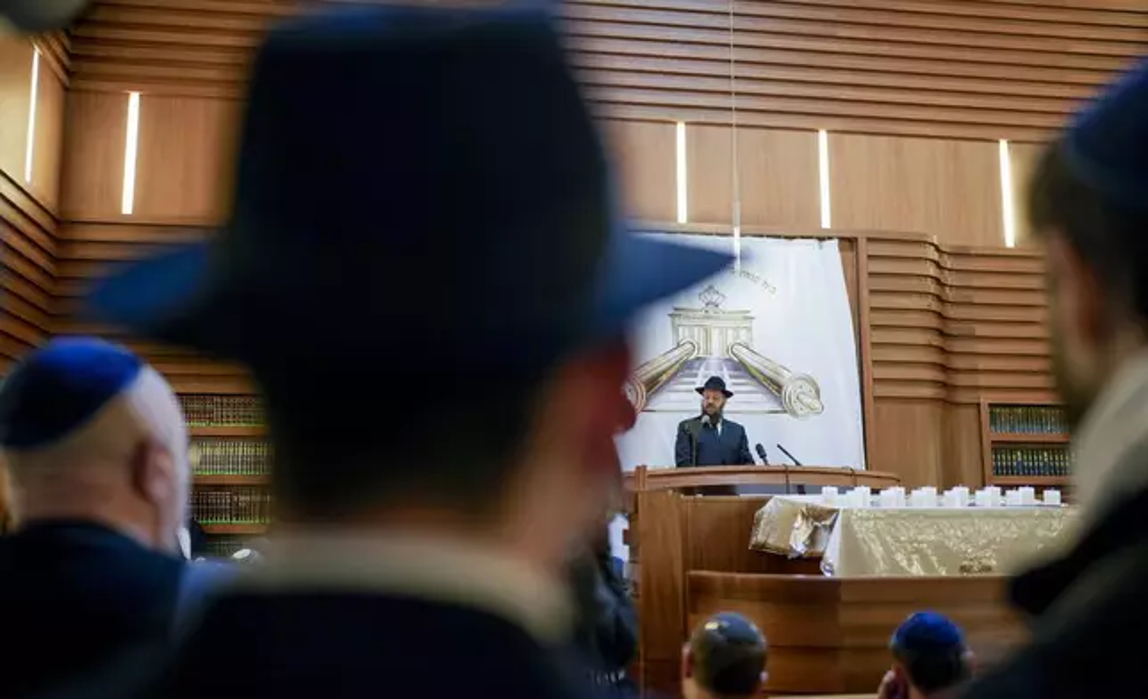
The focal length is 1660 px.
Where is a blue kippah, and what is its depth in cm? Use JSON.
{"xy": [927, 633], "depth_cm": 391.2}
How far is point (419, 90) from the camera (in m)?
2.354
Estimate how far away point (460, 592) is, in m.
2.306
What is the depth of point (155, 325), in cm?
238.8
